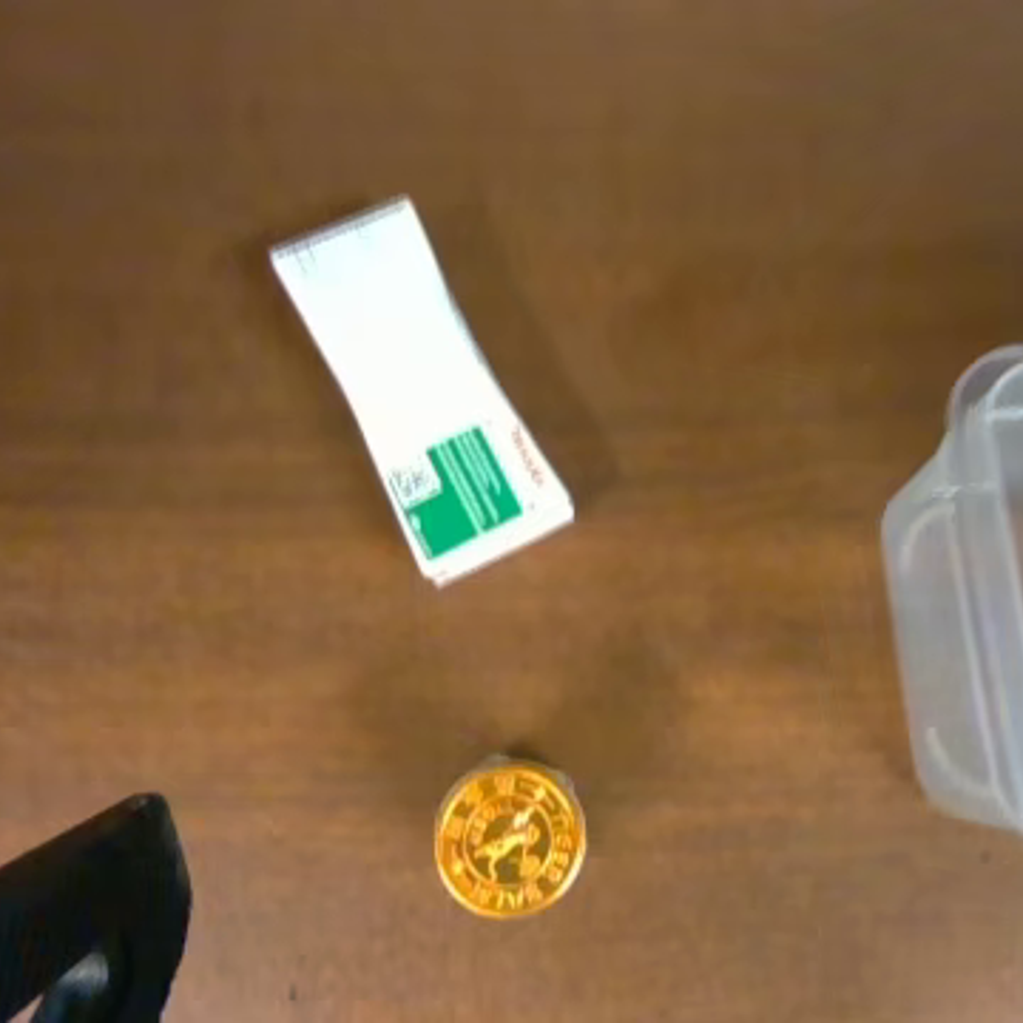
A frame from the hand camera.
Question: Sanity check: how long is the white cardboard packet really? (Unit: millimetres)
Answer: 125 mm

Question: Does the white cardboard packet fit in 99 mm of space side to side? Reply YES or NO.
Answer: YES

